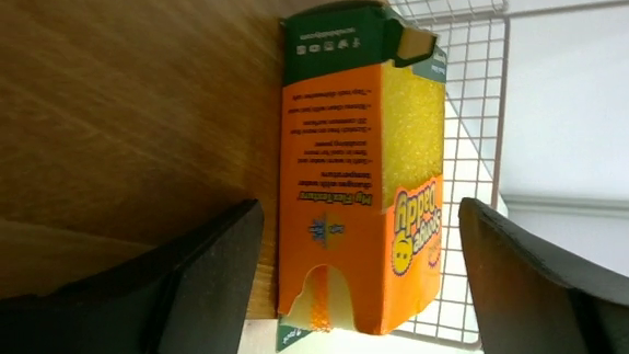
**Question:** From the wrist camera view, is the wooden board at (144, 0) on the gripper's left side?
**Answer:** Yes.

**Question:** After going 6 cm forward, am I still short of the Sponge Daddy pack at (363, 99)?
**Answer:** No.

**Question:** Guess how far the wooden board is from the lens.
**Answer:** Around 11.2 cm.

